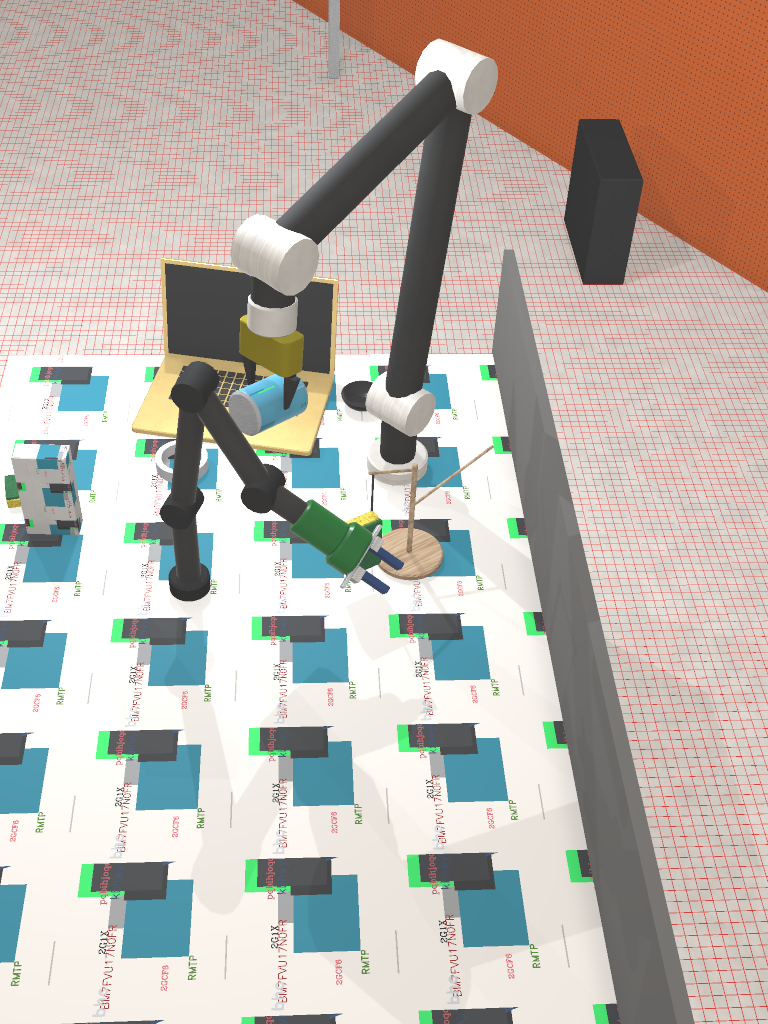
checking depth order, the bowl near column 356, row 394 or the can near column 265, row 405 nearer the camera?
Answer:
the can
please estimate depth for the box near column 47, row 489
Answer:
about 2.22 meters
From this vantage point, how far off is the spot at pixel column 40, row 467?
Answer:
about 2.18 meters
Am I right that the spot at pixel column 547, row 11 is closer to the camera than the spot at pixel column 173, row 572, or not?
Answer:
nope
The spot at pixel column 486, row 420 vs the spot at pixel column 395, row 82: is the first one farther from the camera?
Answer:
nope
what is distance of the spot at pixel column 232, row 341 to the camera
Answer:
about 2.62 meters
